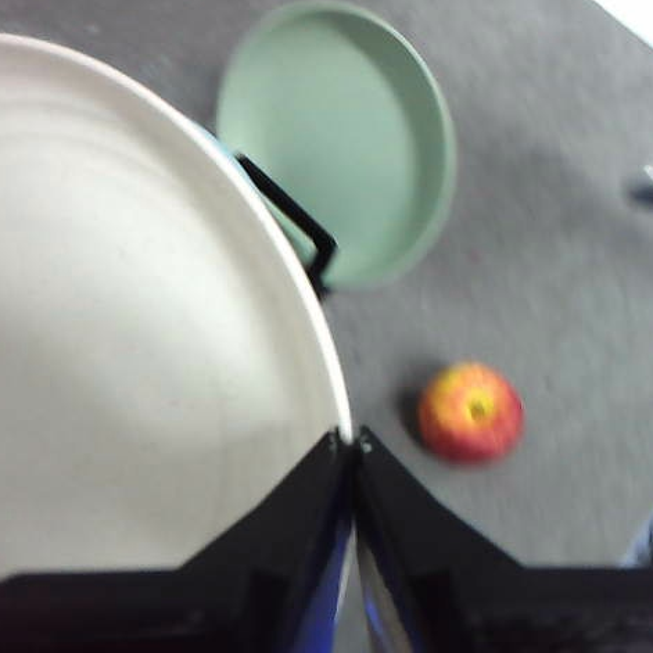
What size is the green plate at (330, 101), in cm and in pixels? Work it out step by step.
Physical span ≈ 18.3 cm
Opposite edges: (263, 21), (429, 244)
Apparent span = √((429 − 263)² + (244 − 21)²) = 278 px
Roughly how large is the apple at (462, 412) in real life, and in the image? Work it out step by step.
Physical span ≈ 7.1 cm
Opposite edges: (418, 417), (522, 406)
Apparent span = √((522 − 418)² + (417 − 406)²) = 105 px
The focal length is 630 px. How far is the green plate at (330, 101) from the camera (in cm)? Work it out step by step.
Distance = focal length × physical span / apparent span = 630 × 18.3 / 278 = 41.5 cm
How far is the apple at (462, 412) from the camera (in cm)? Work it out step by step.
Distance = focal length × physical span / apparent span = 630 × 7.1 / 105 = 42.6 cm
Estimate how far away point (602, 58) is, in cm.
75.0
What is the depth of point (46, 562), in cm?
17.2
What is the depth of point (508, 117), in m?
0.663
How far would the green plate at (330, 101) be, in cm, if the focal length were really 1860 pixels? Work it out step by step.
Distance = focal length × physical span / apparent span = 1860 × 18.3 / 278 = 122.4 cm
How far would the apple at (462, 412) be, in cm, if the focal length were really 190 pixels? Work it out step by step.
Distance = focal length × physical span / apparent span = 190 × 7.1 / 105 = 12.8 cm
